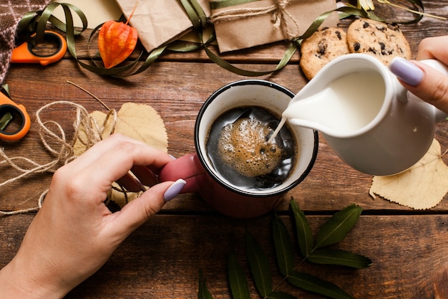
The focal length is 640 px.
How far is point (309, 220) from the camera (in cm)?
50.0
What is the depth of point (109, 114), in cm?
49.5
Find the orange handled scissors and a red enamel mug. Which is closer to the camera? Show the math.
Orange handled scissors: pixel (38, 58), depth ≈ 50.7 cm
Red enamel mug: pixel (213, 178), depth ≈ 41.6 cm
Depths: 41.6 < 50.7
Closer to the camera: red enamel mug
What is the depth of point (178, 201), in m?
0.495
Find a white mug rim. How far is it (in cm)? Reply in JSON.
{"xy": [227, 183], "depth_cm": 41.4}
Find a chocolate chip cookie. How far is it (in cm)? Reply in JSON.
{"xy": [377, 40], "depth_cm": 51.9}
